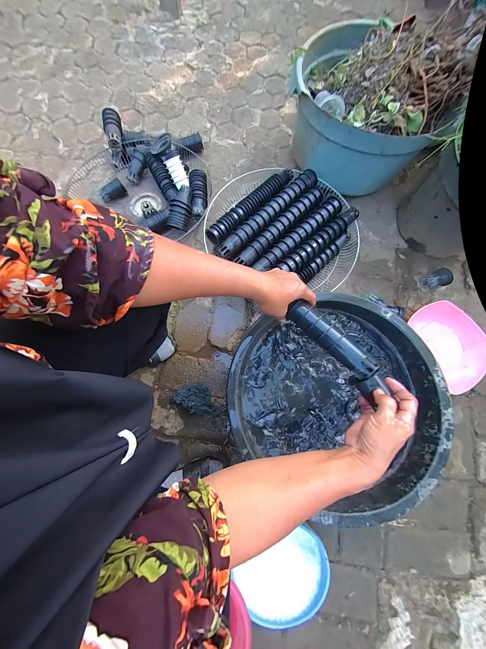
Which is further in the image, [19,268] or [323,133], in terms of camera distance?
[323,133]

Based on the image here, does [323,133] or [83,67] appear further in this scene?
[83,67]

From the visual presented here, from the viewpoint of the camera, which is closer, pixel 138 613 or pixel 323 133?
pixel 138 613

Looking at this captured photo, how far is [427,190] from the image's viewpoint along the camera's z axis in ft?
1.895

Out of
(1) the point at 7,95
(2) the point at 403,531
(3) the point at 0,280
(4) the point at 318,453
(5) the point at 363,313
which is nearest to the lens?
(3) the point at 0,280

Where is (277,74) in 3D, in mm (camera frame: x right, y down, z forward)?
(131, -942, 808)

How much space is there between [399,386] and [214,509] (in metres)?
0.297

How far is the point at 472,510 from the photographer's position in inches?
21.21

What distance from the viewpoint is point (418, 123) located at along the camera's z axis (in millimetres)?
547

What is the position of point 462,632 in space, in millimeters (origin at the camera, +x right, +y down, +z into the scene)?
(526, 737, 513)

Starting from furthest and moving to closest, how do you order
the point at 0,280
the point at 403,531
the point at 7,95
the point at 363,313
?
the point at 7,95
the point at 403,531
the point at 363,313
the point at 0,280

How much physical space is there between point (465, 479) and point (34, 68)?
195.1 cm

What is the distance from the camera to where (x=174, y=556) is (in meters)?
0.184

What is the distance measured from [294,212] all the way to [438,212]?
0.369 meters

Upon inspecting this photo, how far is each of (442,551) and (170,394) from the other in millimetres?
775

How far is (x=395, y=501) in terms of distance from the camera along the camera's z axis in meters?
0.371

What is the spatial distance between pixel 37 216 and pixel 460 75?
88.8cm

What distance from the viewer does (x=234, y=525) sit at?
230mm

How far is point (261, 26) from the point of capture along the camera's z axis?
856 millimetres

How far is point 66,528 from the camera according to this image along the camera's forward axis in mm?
170

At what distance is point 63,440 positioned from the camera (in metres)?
0.198

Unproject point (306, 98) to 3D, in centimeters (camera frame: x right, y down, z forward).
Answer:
(15.7, -55.4, 52.7)

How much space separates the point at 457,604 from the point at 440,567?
9.4 centimetres
